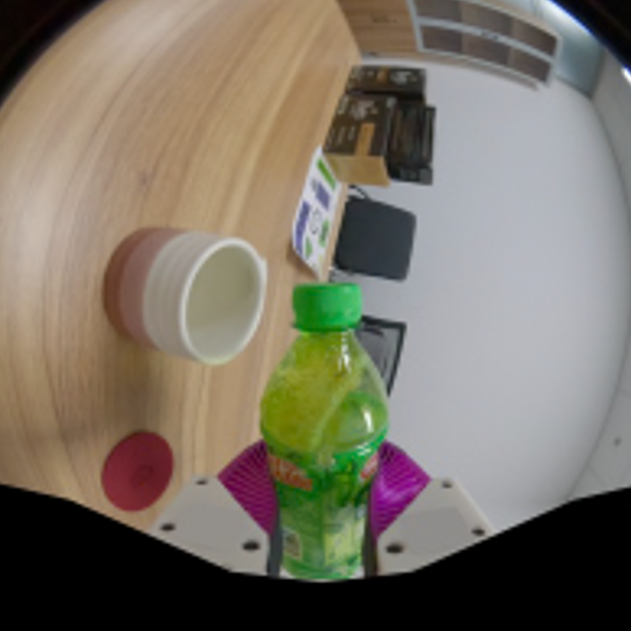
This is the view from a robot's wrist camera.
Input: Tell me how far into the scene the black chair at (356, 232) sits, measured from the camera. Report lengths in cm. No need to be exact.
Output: 128
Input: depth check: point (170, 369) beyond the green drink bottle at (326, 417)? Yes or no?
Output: Yes.
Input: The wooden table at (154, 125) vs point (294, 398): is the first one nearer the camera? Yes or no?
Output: No.
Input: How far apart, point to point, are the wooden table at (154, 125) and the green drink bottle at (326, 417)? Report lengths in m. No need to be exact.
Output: 0.21
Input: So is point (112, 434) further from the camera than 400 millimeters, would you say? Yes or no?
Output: No.
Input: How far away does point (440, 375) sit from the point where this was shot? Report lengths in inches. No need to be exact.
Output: 55
